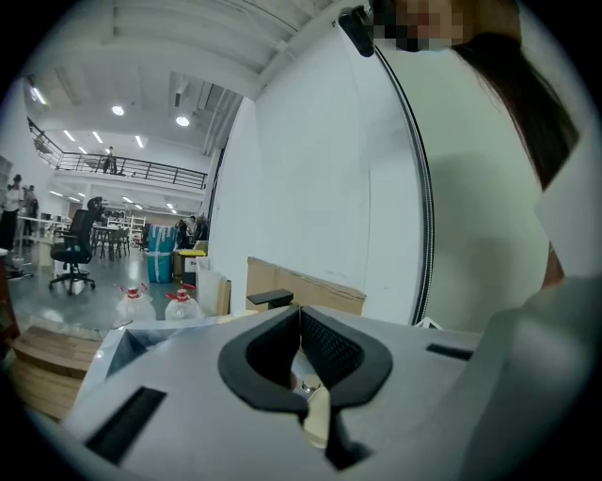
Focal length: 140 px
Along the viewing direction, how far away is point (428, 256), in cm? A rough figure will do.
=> 32
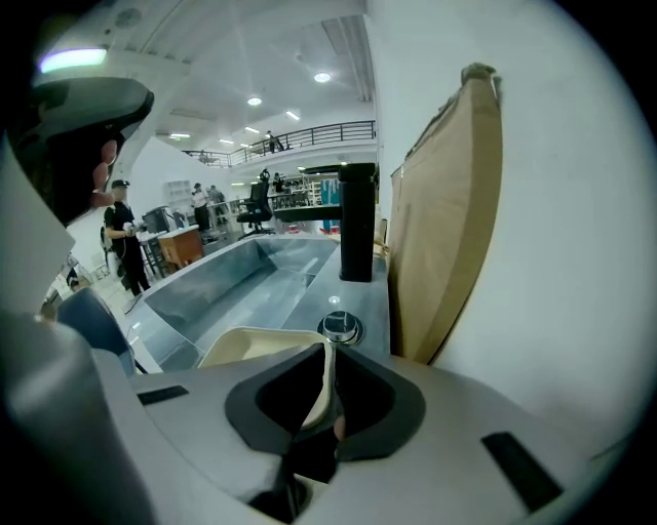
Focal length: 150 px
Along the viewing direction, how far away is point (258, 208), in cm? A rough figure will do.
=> 238
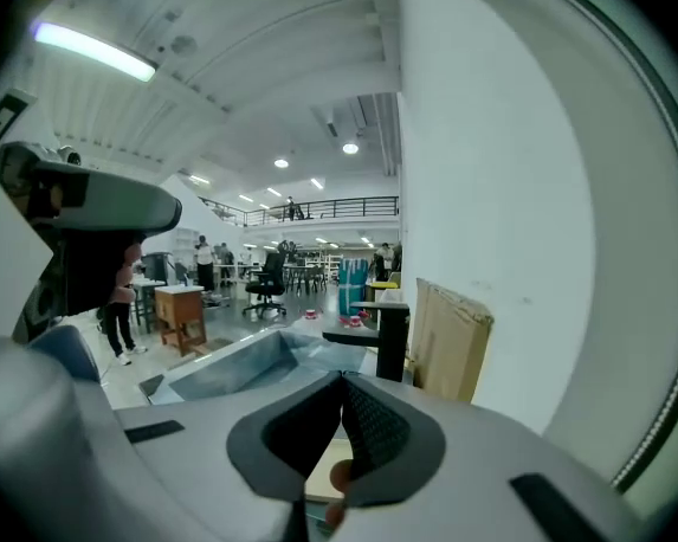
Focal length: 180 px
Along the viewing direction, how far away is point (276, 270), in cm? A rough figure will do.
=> 271
